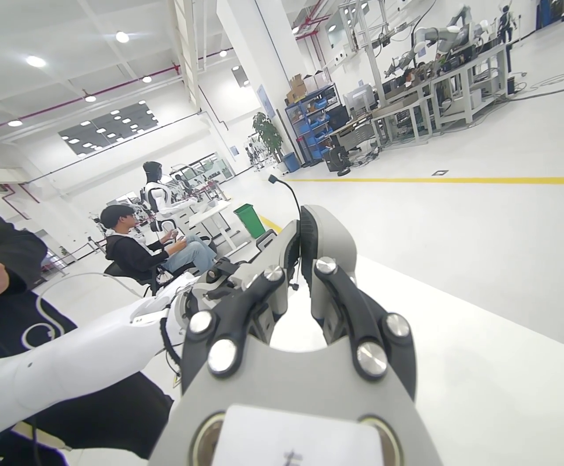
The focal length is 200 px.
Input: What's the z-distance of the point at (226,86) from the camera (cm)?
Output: Depth: 580.3 cm.
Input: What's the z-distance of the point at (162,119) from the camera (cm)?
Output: Depth: 541.7 cm.
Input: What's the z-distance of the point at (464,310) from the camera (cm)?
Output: Depth: 36.4 cm.
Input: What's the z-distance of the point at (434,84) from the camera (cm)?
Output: Depth: 301.5 cm.
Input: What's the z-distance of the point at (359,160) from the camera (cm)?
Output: Depth: 383.3 cm.
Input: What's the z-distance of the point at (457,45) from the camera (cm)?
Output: Depth: 268.2 cm.
